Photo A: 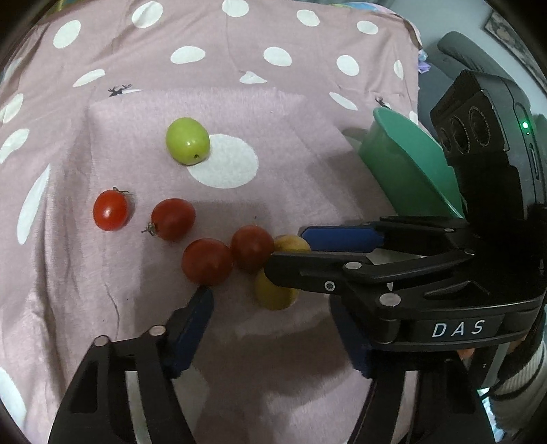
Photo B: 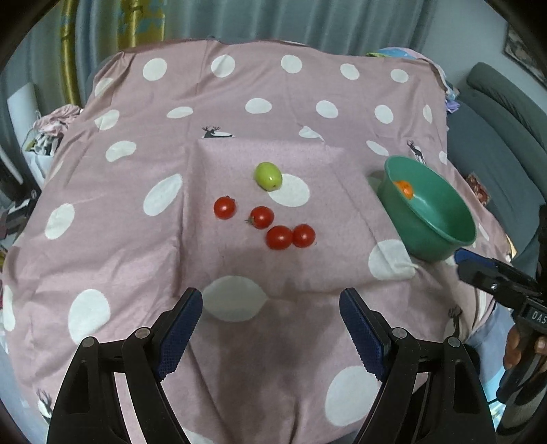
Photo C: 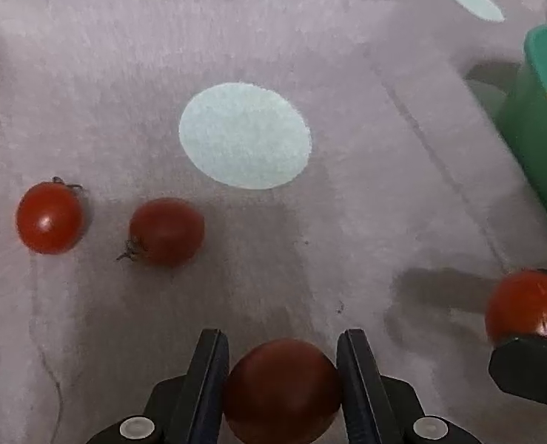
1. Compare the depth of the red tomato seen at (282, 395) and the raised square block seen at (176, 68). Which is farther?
The raised square block
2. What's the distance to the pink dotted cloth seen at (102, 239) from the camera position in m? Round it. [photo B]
0.21 m
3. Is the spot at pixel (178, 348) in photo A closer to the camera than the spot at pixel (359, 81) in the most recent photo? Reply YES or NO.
YES
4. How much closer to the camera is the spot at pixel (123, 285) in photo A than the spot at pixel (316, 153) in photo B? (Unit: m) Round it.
0.25 m
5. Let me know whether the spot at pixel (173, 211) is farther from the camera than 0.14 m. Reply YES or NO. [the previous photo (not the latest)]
YES
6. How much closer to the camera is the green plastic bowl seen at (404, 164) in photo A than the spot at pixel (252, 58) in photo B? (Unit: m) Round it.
0.29 m
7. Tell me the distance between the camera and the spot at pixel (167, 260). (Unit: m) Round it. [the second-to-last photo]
0.19 m
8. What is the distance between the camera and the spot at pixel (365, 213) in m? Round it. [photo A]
0.17 m
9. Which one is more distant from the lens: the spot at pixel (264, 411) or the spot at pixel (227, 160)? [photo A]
The spot at pixel (227, 160)
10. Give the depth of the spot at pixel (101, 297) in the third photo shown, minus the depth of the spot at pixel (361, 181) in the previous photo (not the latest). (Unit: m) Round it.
-0.15 m
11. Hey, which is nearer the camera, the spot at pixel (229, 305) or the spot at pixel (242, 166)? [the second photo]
The spot at pixel (229, 305)
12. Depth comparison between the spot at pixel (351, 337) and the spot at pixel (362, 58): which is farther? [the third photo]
The spot at pixel (362, 58)
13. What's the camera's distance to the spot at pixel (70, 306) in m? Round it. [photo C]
0.16 m
